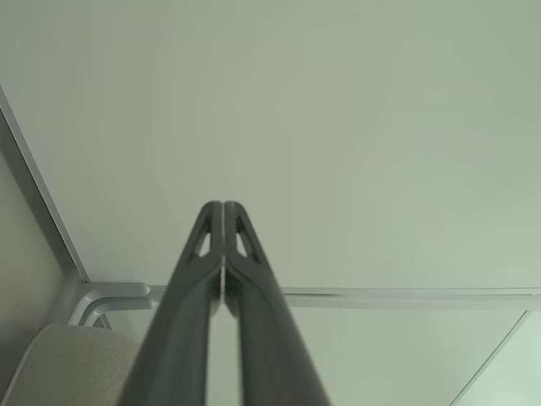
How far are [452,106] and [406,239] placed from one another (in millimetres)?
293

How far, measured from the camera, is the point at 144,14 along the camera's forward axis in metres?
0.472

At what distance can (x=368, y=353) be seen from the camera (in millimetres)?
1040

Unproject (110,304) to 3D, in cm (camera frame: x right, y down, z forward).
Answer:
(-41.8, 26.8, 86.4)

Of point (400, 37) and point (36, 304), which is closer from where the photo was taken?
point (400, 37)

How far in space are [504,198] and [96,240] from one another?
83.0cm

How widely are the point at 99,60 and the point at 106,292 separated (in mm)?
601

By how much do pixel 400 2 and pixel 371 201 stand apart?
1.133 ft

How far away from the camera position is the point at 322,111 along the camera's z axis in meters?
0.586

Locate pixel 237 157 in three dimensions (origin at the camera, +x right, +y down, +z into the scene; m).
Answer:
(-0.060, -0.085, 0.634)

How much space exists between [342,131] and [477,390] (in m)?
1.018

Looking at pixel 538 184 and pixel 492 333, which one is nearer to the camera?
pixel 538 184

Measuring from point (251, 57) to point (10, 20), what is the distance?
0.375 metres

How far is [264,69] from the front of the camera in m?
0.537

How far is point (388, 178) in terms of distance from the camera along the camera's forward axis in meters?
0.673

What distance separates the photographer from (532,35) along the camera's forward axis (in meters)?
0.524

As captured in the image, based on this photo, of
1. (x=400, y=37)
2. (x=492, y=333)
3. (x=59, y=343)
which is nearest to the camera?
(x=400, y=37)

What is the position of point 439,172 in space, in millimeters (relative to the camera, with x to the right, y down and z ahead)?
(298, -56, 667)

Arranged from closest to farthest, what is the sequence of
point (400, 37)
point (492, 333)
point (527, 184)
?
point (400, 37) → point (527, 184) → point (492, 333)

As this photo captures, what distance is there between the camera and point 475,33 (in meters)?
0.519

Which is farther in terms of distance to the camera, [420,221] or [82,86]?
[420,221]

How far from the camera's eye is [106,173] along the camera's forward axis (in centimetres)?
63.6

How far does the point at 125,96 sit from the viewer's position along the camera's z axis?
54.4cm
